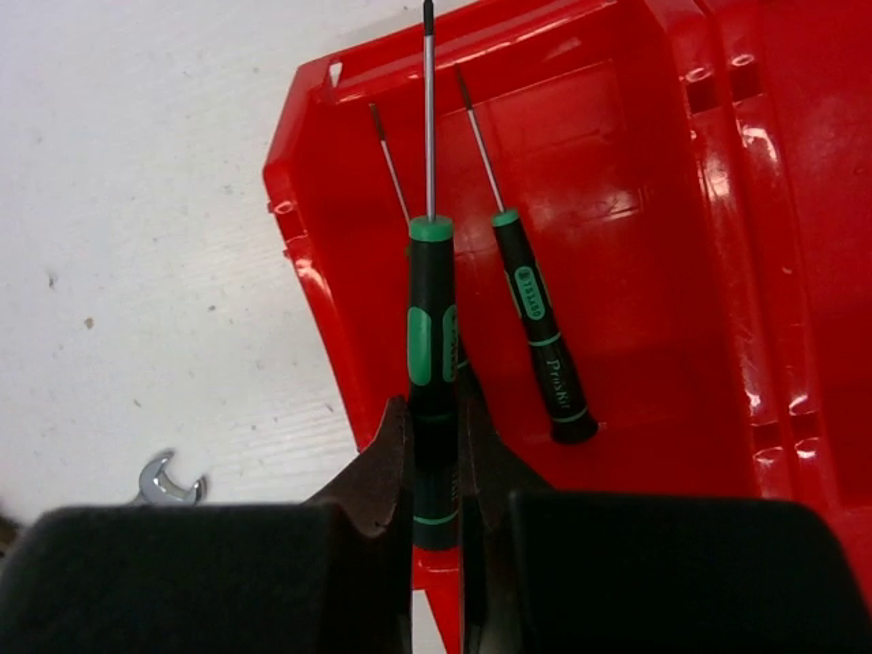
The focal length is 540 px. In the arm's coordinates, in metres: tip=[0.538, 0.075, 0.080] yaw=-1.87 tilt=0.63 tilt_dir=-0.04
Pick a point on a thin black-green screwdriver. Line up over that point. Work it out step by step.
Thin black-green screwdriver: at (574, 425)
Spot straight below the gripper: (435, 414)
Offset right in the image ≈ 0.043 m
Offset up in the image ≈ -0.031 m
Image right, in the arm's axes = (cos(yaw), sin(yaw)) = (cos(-1.87), sin(-1.87)) = (-0.295, -0.956)
Image up, in the arm's axes = (-sin(yaw), cos(yaw)) = (0.956, -0.295)
Move = offset right × image right + offset up × image up = 0.043 × (-0.295, -0.956) + (-0.031) × (0.956, -0.295) = (-0.042, -0.032) m
Goal = tip + move = (0.538, 0.075) + (-0.042, -0.032) = (0.496, 0.043) m
Length of the move = √((-0.042)² + (-0.032)²) = 0.053 m
Lined up already (within 0.02 m)? 0.053 ≥ 0.02, so no
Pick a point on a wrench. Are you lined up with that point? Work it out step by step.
Wrench: at (158, 489)
Spot straight below the gripper: (435, 414)
Offset right in the image ≈ -0.171 m
Offset up in the image ≈ -0.091 m
Image right, in the arm's axes = (cos(yaw), sin(yaw)) = (cos(-1.87), sin(-1.87)) = (-0.295, -0.956)
Image up, in the arm's axes = (-sin(yaw), cos(yaw)) = (0.956, -0.295)
Move = offset right × image right + offset up × image up = -0.171 × (-0.295, -0.956) + (-0.091) × (0.956, -0.295) = (-0.037, 0.190) m
Goal = tip + move = (0.538, 0.075) + (-0.037, 0.190) = (0.501, 0.265) m
Length of the move = √((-0.037)² + 0.190²) = 0.194 m
Lined up (within 0.02 m)? 0.194 ≥ 0.02, so no
